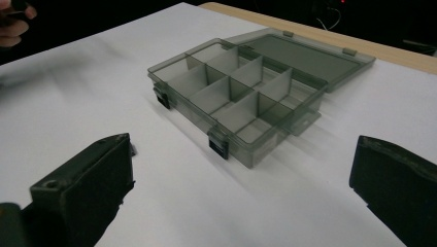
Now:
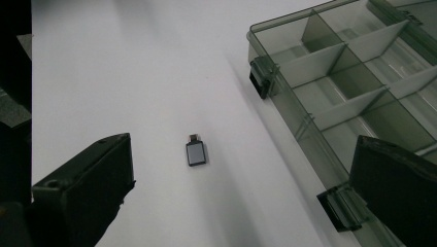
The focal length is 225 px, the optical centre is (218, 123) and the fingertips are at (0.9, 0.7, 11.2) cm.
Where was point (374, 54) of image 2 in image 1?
[233, 69]
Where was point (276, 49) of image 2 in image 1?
[169, 78]
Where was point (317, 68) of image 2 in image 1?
[198, 82]
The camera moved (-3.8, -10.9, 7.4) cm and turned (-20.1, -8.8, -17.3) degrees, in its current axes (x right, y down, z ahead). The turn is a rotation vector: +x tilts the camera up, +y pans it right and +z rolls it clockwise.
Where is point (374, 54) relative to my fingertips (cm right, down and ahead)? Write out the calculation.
Match in image 1: (233, 69)
Lens distortion: small
With the camera's turn undone = (233, 69) rotated by (20.1, 8.8, 17.3) degrees = (306, -14)
Disparity in x = 306 − 374 = -68 px
Pixels from centre = 306 − 218 = 88 px
Depth = (focal length × move right − pixels from centre × move ahead) ÷ disparity = (225 × (-3.8) − 88 × 7.4) ÷ (-68) = (-855 − 651.2) ÷ (-68) = -1506.2 ÷ (-68) = 22.2 cm
Right of the camera ≈ 15.6 cm
Down from the camera ≈ -6.9 cm
Offset = (right, down, depth) − fingertips = (15.6, -6.9, 22.2) − (0.9, 0.7, 11.2) = (14.7, -7.6, 11.0) cm
Between the fingers? no
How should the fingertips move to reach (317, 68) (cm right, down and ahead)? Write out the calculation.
Match in image 1: (198, 82)
Lens distortion: small
With the camera's turn undone = (198, 82) rotated by (20.1, 8.8, 17.3) degrees = (260, -8)
Disparity in y = -8 − 68 = -76 px
Pixels from centre = -8 − 123 = -131 px
Depth = (focal length × move down − pixels from centre × move ahead) ÷ disparity = (225 × (-10.9) − (-131) × 7.4) ÷ (-76) = (-2452.5 − (-969.4)) ÷ (-76) = -1483.1 ÷ (-76) = 19.5 cm
Right of the camera = (x − centre x) × depth ÷ focal length = (317 − 218) × 19.5 ÷ 225 = 8.6 cm
Down from the camera = (y − centre y) × depth ÷ focal length = (68 − 123) × 19.5 ÷ 225 = -4.8 cm
Offset = (right, down, depth) − fingertips = (8.6, -4.8, 19.5) − (0.9, 0.7, 11.2) = (7.7, -5.5, 8.3) cm
Between the fingers? no
